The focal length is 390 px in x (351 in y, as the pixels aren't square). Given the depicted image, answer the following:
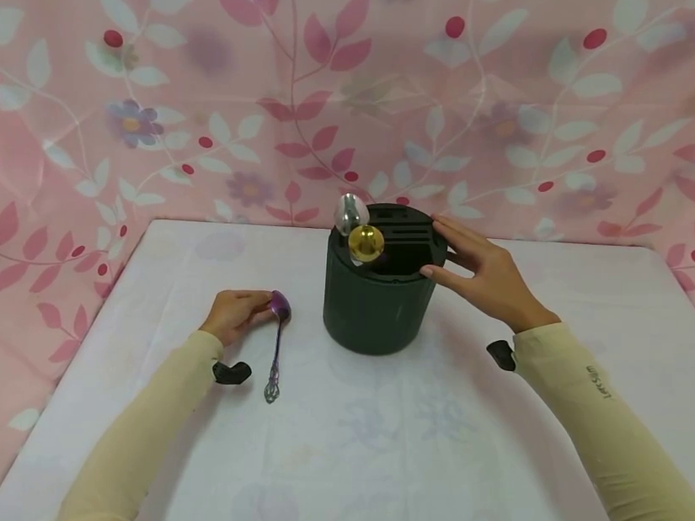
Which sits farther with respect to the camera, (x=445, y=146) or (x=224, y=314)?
(x=445, y=146)

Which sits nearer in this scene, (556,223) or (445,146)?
(445,146)

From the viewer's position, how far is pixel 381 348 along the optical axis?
0.588 metres

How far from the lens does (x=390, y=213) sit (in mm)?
545

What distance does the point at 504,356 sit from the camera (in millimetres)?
497

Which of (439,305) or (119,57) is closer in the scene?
(119,57)

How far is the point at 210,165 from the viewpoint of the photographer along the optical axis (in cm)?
68.4

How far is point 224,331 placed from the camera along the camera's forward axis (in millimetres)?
538

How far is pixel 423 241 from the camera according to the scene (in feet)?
1.651

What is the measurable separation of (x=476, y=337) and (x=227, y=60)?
1.919 feet

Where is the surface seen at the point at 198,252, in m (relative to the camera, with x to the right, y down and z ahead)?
(-0.290, -0.016, 0.738)

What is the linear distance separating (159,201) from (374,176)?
17.01 inches

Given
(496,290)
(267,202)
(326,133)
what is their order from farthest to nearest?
(267,202) → (326,133) → (496,290)

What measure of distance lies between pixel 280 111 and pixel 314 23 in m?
0.136

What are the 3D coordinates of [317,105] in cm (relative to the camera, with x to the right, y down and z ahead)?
(-4.5, -25.0, 57.1)

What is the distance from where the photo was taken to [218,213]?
2.581ft

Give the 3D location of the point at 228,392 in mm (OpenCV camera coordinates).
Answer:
(-175, 216, 563)

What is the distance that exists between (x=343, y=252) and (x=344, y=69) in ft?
0.920

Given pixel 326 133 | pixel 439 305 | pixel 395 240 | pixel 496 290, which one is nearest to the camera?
pixel 496 290

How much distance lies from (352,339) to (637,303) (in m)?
0.484

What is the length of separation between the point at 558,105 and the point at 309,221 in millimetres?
450

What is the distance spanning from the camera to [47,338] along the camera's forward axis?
0.529 meters

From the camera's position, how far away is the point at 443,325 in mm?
660
